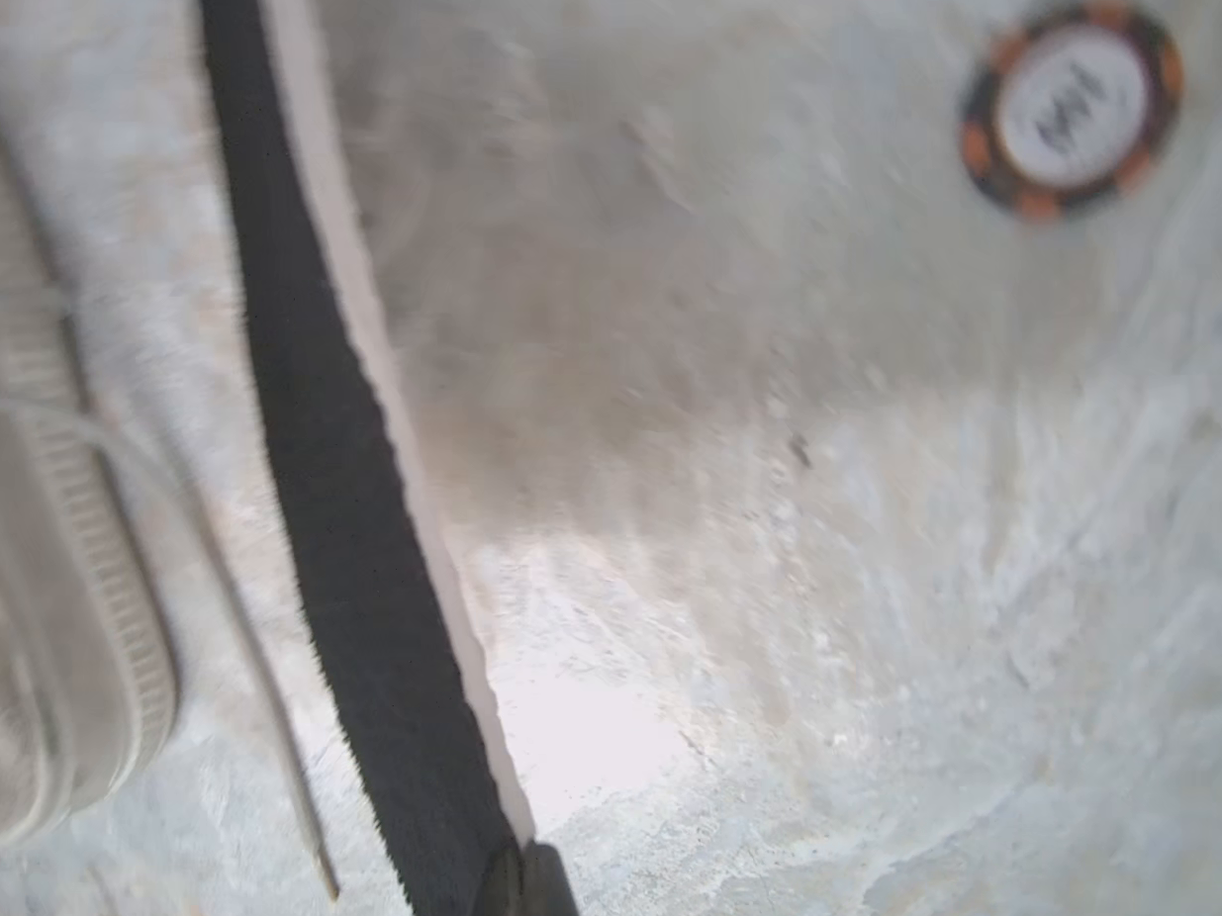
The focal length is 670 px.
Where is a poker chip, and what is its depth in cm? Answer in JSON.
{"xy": [1072, 105], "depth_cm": 14.6}
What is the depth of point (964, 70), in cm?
15.0
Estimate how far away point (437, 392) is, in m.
0.19
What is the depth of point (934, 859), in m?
0.18
